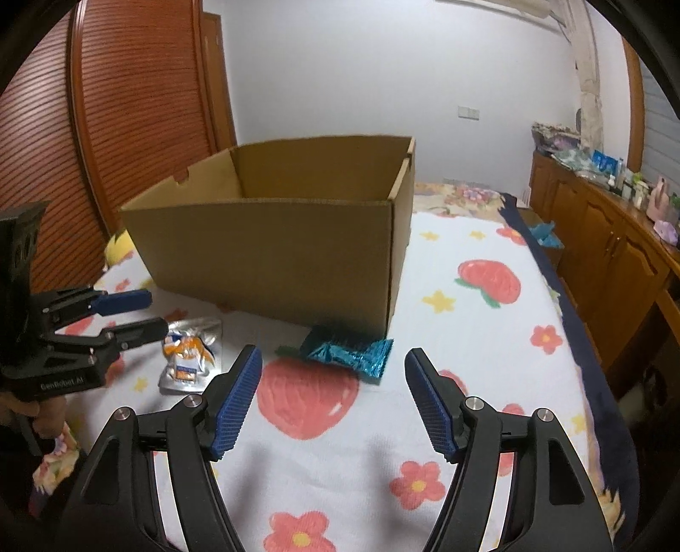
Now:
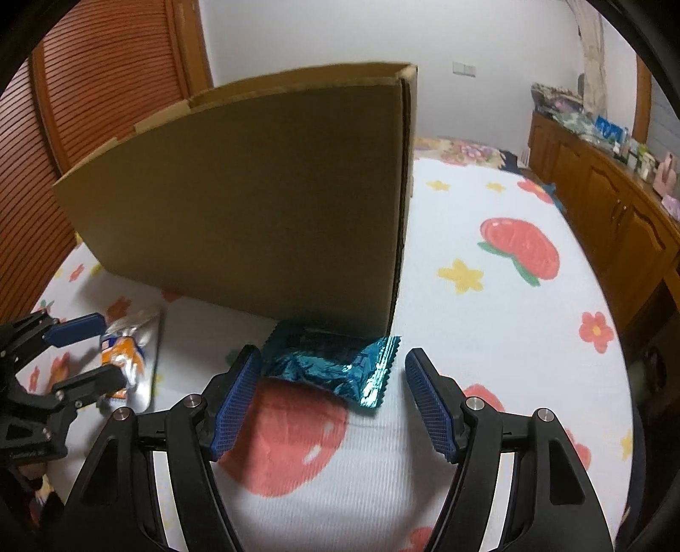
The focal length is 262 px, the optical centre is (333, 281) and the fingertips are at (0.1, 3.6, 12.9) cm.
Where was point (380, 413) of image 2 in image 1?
[383, 383]
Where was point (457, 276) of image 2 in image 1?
[436, 301]
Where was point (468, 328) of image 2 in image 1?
[441, 335]
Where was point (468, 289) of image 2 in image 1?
[443, 310]
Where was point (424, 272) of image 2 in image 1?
[411, 299]
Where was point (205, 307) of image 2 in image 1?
[257, 318]
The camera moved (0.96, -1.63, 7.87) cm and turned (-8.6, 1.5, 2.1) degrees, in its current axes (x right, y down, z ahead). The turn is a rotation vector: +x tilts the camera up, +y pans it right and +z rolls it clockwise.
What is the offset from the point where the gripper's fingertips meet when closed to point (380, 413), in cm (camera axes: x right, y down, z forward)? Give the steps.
Match in image 1: (383, 383)
Lens distortion: noticeable, but triangulation still works here
Without the rotation = (383, 383) rotated by (8.6, -1.5, -2.1) degrees = (377, 338)
Shift in y = 338 - 413 = -75 px
Pixels from centre = 338 - 281 = 57 px
Depth = (focal length * move down - pixels from centre * move ahead) / shift = (262 * (-1.63) - 57 * 7.87) / (-75) = (-427.06 - 448.59) / (-75) = -875.65 / (-75) = 11.7 cm
Right of the camera ~ 2.4 cm
Down from the camera ~ 6.6 cm
Offset = (right, down, depth) - fingertips = (2.4, 6.6, 11.7) - (0.1, 3.6, 12.9) = (2.3, 3.0, -1.2) cm
Is that point where the fingertips would close? no
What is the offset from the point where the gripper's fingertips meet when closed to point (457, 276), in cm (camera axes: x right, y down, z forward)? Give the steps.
Match in image 1: (436, 301)
Lens distortion: small
Without the rotation = (436, 301) rotated by (8.6, -1.5, -2.1) degrees = (428, 258)
Shift in x = 428 - 457 = -29 px
Pixels from centre = 428 - 333 = 95 px
Depth = (focal length * move right - pixels from centre * move ahead) / shift = (262 * 0.96 - 95 * 7.87) / (-29) = (251.52 - 747.65) / (-29) = -496.13 / (-29) = 17.1 cm
Right of the camera ~ 8.8 cm
Down from the camera ~ -0.4 cm
Offset = (right, down, depth) - fingertips = (8.8, -0.4, 17.1) - (0.1, 3.6, 12.9) = (8.7, -4.0, 4.2) cm
Is that point where the fingertips would close? no
